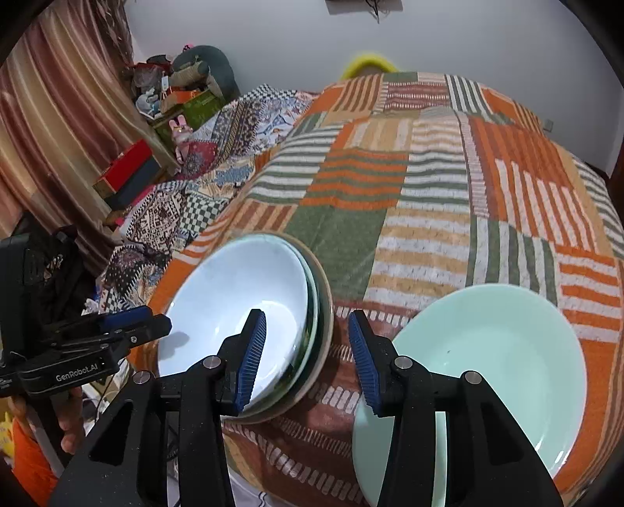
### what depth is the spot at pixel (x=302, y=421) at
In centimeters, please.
Around 15 cm.

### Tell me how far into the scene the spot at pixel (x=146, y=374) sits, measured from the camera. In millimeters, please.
Maybe 64 mm.

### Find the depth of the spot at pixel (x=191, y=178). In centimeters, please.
Roughly 81 cm from the viewpoint.

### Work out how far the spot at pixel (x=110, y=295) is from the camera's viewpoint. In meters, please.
Close to 0.50 m.

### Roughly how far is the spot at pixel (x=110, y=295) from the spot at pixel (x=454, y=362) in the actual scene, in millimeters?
That's roughly 741 mm.

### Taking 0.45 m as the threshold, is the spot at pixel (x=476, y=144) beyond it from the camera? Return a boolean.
False

